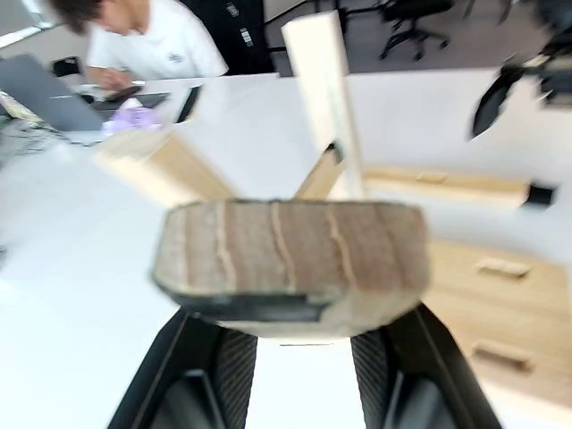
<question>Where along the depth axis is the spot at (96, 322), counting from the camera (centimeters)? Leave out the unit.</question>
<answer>36.3</answer>
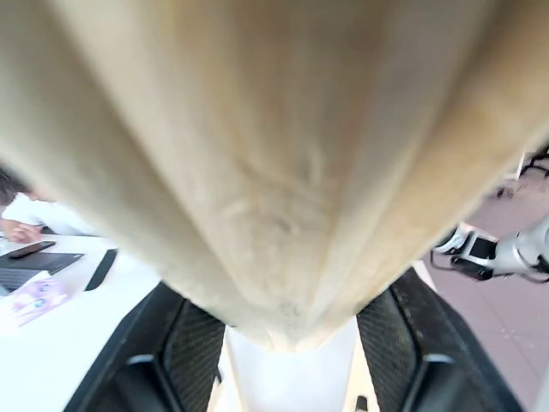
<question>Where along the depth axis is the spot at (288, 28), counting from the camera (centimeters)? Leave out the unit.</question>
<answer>3.3</answer>
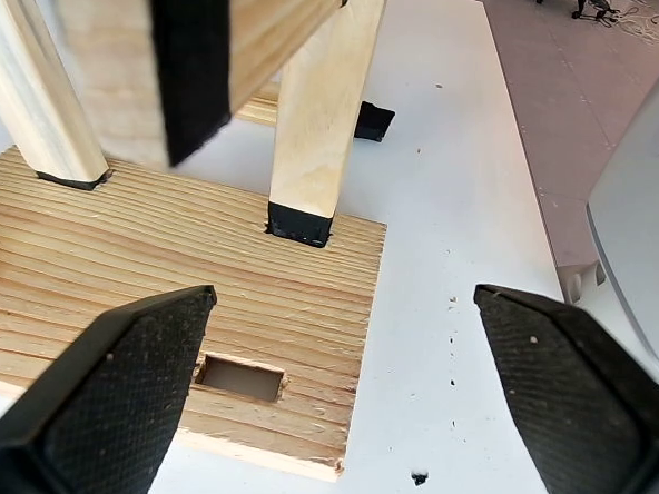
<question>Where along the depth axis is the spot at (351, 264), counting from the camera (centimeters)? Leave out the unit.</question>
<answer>19.2</answer>
